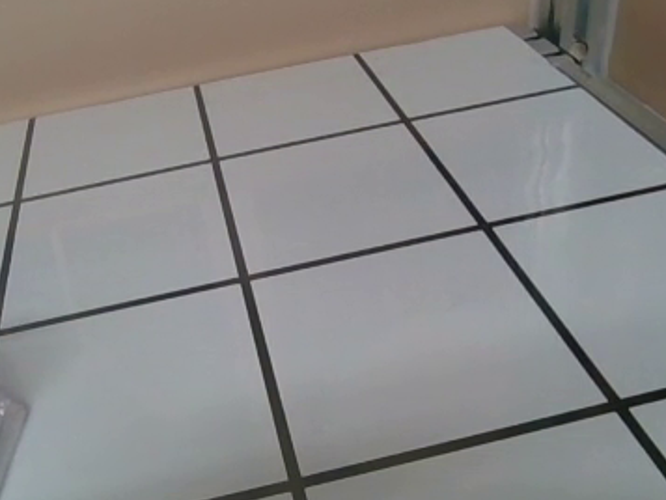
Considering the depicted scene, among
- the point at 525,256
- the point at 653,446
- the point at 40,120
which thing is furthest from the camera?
the point at 40,120

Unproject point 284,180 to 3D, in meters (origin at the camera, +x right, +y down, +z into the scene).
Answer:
(-0.023, -0.033, 0.350)

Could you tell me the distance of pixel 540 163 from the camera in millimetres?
342

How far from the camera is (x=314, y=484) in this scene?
0.212 m

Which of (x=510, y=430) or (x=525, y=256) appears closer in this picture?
(x=510, y=430)

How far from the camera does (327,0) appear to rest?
47.3cm

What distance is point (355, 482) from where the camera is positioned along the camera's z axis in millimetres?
212

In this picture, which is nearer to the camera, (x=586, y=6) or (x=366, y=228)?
(x=366, y=228)

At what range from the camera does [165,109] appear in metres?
0.425

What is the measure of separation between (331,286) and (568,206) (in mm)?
107

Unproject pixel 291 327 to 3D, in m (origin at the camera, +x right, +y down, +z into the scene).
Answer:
(-0.015, 0.028, 0.267)

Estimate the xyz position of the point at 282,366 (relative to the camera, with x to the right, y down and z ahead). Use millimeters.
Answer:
(-18, 40, 251)

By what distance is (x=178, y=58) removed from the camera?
46.7cm

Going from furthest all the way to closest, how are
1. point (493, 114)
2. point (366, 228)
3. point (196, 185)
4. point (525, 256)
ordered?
1. point (493, 114)
2. point (196, 185)
3. point (366, 228)
4. point (525, 256)

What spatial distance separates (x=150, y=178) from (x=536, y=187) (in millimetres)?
182

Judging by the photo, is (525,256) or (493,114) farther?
(493,114)

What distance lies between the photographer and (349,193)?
336 mm

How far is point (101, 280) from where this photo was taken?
11.77 inches

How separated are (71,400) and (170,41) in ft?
0.926

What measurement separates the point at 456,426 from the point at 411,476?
0.023 m

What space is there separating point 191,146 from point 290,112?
2.29 inches

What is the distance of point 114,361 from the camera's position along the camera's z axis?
0.850ft

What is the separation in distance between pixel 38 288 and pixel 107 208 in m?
0.060
